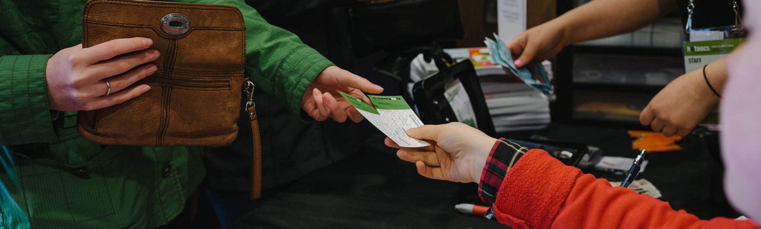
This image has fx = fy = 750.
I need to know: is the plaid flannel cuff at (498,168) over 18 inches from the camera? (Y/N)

Y

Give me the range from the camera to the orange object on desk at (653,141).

178.6 centimetres

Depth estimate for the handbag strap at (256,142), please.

119.6 centimetres

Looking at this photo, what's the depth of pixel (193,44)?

106.7 centimetres

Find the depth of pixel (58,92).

99.2 centimetres

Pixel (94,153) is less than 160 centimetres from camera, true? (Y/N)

Y

